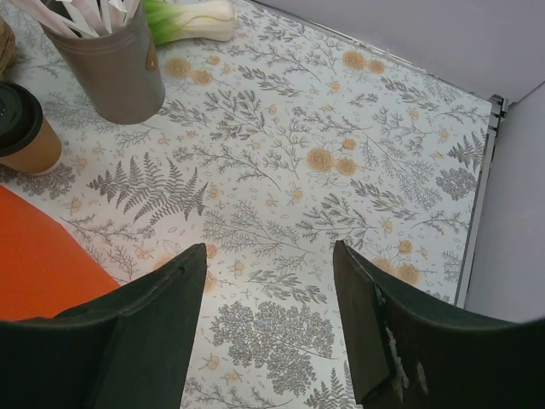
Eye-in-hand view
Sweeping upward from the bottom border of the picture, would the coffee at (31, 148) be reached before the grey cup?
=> yes
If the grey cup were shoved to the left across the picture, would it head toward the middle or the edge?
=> the edge
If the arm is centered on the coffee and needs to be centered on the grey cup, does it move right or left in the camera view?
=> right
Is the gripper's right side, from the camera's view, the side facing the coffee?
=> no
